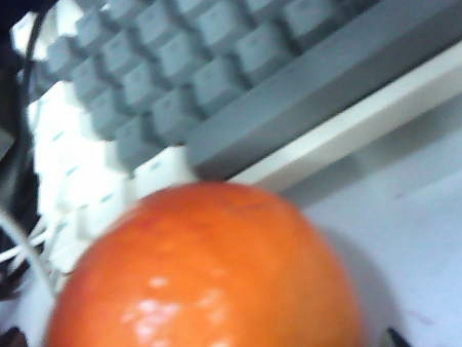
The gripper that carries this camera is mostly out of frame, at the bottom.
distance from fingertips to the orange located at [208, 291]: 1.7 centimeters
